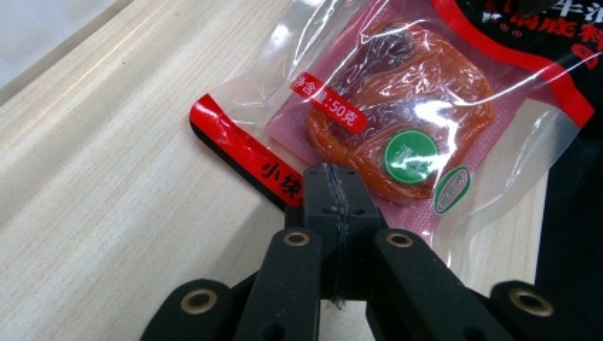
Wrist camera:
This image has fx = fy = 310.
Query: Can you measure the point at x=221, y=76 to the point at x=484, y=257?
a) 12.9 cm
b) 4.5 cm
c) 21.8 cm
d) 7.6 cm
Result: a
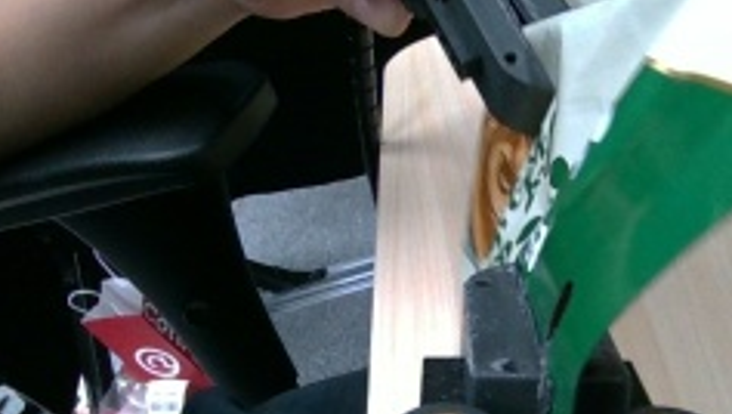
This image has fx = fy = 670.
Query: Can you measure the point at x=140, y=100 to the point at x=616, y=397?
a) 50.1 cm
b) 35.5 cm
Result: b
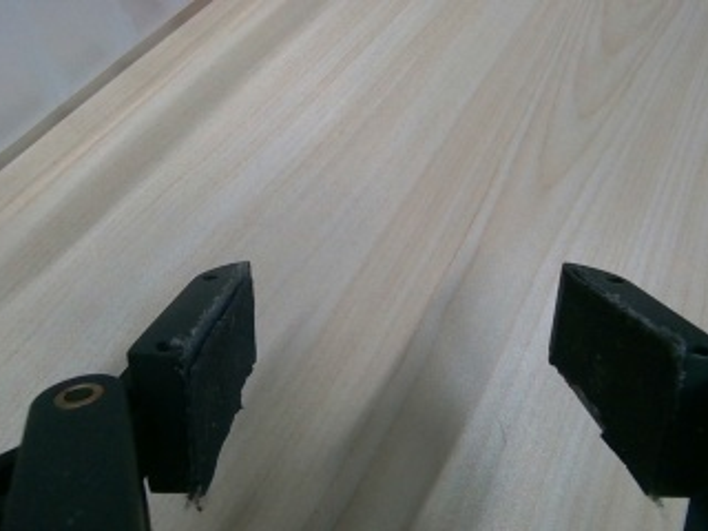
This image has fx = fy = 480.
Query: Can you measure the point at x=631, y=255 to the point at x=456, y=304?
a) 6.6 cm
b) 14.1 cm
c) 3.1 cm
Result: a
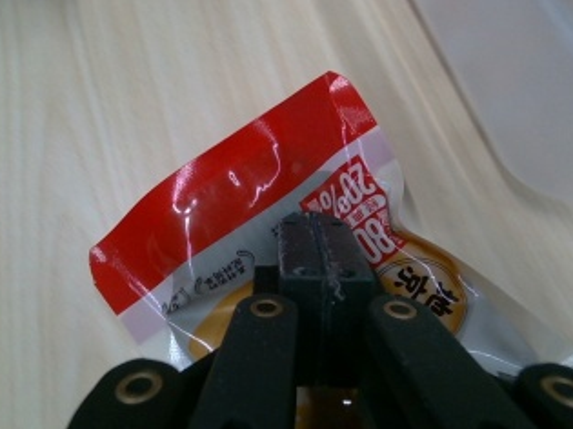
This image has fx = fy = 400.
Query: Can you measure the point at x=48, y=328 to the point at x=435, y=279?
a) 22.3 cm
b) 10.4 cm
Result: b
